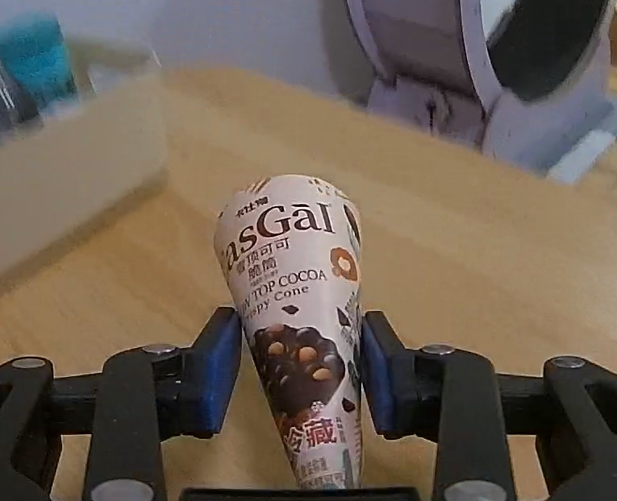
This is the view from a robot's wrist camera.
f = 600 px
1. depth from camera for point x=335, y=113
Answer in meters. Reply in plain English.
The distance from the camera to point x=335, y=113 is 0.393 meters.
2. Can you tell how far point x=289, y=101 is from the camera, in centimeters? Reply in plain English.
Point x=289, y=101 appears at a camera distance of 40.9 centimeters.
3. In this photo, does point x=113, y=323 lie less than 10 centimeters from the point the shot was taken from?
No
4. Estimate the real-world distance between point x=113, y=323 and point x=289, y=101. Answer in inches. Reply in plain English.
The distance from point x=113, y=323 to point x=289, y=101 is 8.7 inches.
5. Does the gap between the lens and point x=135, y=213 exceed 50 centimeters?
No
